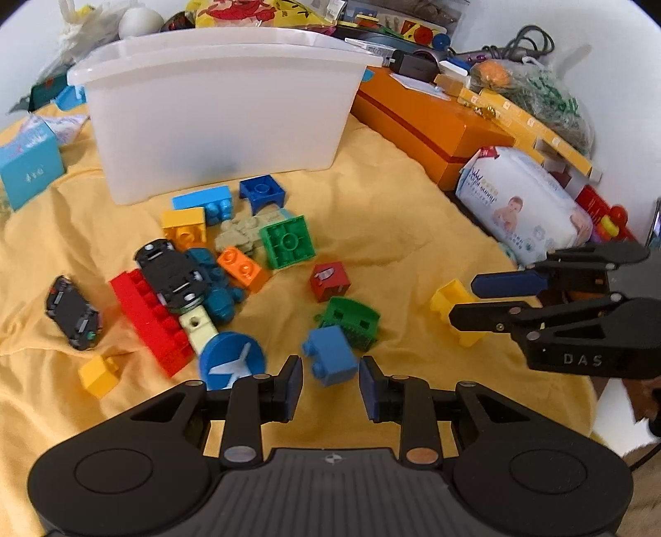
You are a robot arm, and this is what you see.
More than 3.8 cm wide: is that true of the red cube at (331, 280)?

No.

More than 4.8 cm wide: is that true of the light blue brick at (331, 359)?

No.

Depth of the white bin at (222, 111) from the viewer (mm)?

Estimated at 204 mm.

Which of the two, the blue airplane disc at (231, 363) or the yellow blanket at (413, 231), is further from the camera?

The yellow blanket sits farther back.

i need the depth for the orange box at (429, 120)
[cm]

Roughly 32.4 cm from the viewpoint.

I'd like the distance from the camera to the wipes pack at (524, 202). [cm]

Roughly 27.7 cm from the viewpoint.

